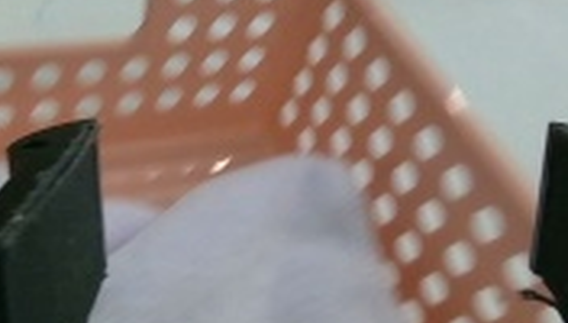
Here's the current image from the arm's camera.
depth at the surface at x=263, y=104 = 10.9 inches.
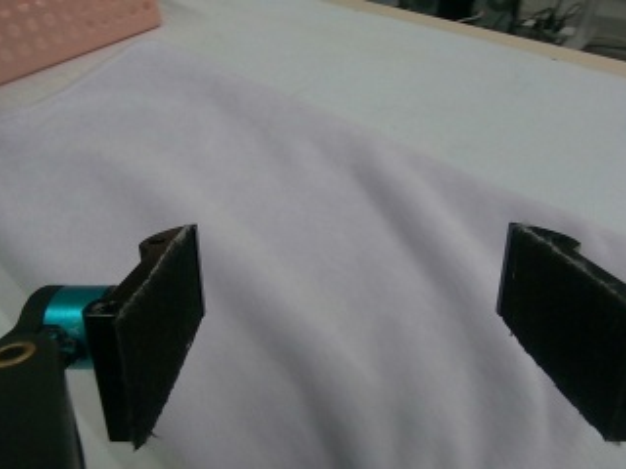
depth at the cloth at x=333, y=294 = 7.8 inches.
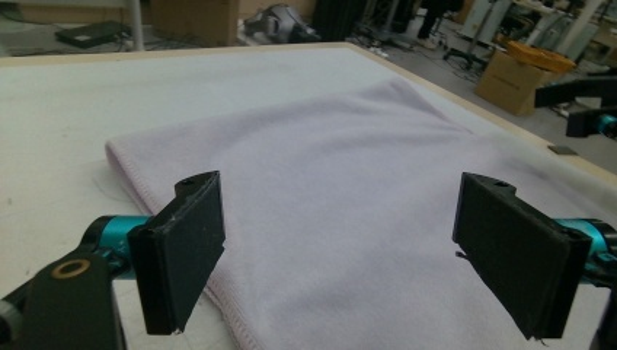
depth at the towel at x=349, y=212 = 9.5 inches.
